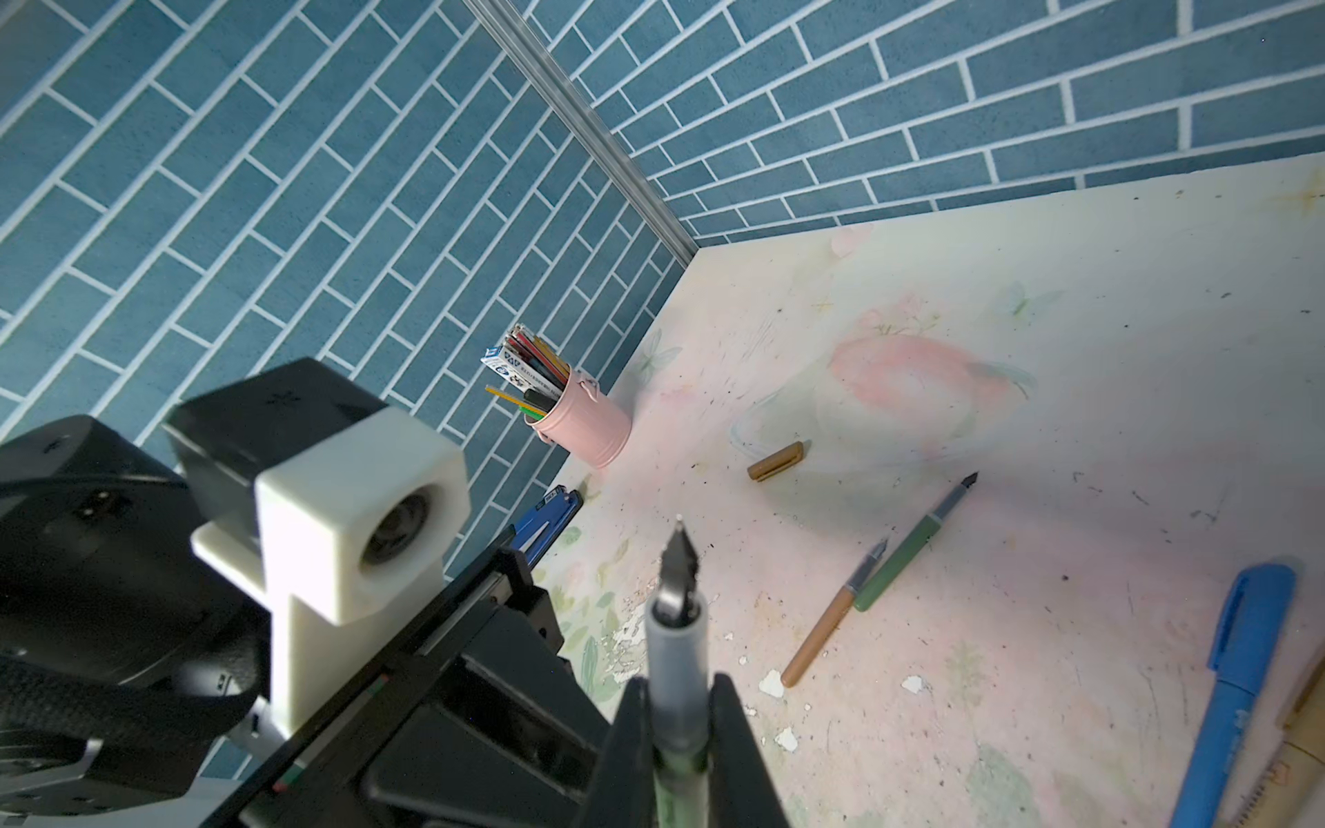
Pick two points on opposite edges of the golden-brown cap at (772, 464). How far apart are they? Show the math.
Actual size ≈ 5.8 cm
Edges: (750, 477), (804, 448)
Apparent size = √((804 − 750)² + (477 − 448)²) = 61 px
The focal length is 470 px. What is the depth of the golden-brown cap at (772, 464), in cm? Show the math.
Depth = focal length × actual size ÷ apparent size = 470 × 5.8 ÷ 61 = 44.7 cm
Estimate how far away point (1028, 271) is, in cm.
38.6
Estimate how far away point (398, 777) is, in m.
0.098
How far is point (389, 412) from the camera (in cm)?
10.1
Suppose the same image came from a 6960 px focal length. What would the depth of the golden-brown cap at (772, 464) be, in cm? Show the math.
Depth = focal length × actual size ÷ apparent size = 6960 × 5.8 ÷ 61 = 661.8 cm
